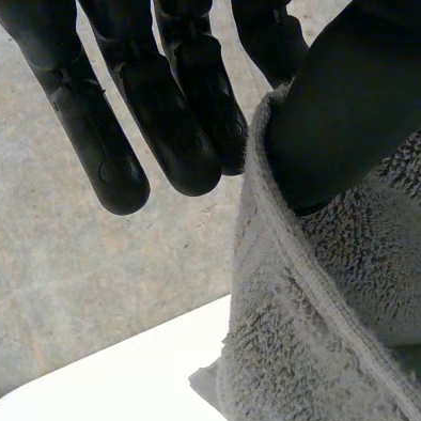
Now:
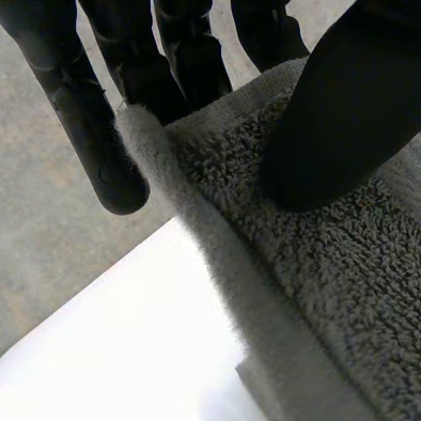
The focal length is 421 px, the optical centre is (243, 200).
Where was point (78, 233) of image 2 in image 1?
[113, 297]
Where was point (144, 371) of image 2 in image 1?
out of view
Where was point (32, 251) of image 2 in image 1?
[69, 302]
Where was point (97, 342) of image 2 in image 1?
[90, 408]
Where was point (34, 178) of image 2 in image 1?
[92, 240]
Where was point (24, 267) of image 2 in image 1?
[57, 315]
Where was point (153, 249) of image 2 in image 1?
[171, 332]
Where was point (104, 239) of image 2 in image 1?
[133, 310]
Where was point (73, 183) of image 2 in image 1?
[122, 252]
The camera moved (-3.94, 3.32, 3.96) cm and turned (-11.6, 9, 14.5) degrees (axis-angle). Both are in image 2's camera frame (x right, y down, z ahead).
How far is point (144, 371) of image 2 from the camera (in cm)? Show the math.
In image 1: out of view, so can't triangulate
Depth ~ 35.0 cm
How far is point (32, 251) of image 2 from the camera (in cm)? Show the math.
In image 1: (69, 302)
Lens distortion: small
Corrected for the turn = (69, 302) rotated by (11.6, -9, -14.5) degrees = (18, 270)
Parallax in y = 270 - 251 = 19 px
Pixels from centre = 270 - 200 = 70 px
Depth = (focal length * move down - pixels from centre * move ahead) / parallax = (421 * 3.32 - 70 * 3.96) / 19 = (1397.72 - 277.2) / 19 = 1120.52 / 19 = 59.0 cm
